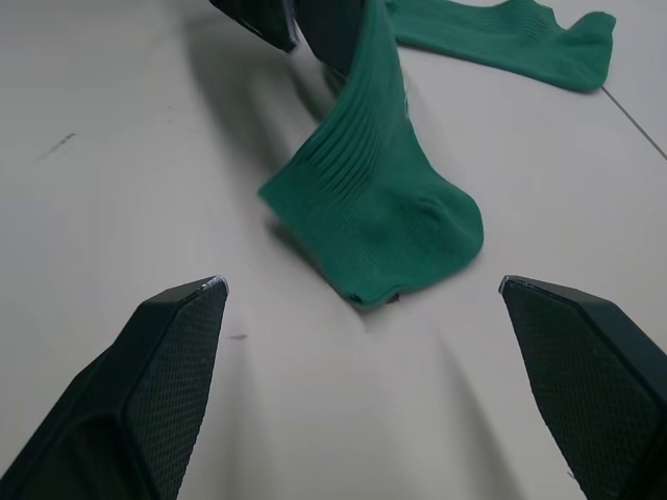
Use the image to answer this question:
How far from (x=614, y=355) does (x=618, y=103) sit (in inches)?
12.60

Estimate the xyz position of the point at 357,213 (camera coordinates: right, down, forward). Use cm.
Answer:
(1.0, -1.5, 16.4)

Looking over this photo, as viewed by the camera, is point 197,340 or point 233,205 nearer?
point 197,340

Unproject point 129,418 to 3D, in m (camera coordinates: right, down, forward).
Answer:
(-0.028, 0.024, 0.057)

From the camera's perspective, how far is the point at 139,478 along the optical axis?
6.0 cm

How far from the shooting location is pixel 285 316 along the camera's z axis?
0.144m

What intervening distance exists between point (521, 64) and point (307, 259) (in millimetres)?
236

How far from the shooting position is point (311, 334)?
0.469ft

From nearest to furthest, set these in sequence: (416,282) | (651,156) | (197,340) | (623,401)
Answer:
1. (623,401)
2. (197,340)
3. (416,282)
4. (651,156)

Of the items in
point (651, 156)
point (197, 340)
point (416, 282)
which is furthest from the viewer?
point (651, 156)

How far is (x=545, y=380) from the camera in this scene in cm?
8.4

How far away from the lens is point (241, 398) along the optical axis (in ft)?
0.418

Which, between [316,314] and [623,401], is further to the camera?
[316,314]

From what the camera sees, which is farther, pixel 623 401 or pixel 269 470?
pixel 269 470

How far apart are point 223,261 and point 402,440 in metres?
0.087

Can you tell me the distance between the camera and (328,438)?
0.415ft

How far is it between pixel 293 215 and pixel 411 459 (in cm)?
9.1

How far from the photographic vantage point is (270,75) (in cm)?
21.4

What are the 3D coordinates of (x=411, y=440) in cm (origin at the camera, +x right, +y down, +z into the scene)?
(2.6, 6.2, 13.1)

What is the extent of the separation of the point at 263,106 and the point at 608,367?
181 millimetres

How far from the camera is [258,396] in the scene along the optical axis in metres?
0.129

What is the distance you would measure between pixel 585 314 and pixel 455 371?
0.273 ft

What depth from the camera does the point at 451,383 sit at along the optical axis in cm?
14.5
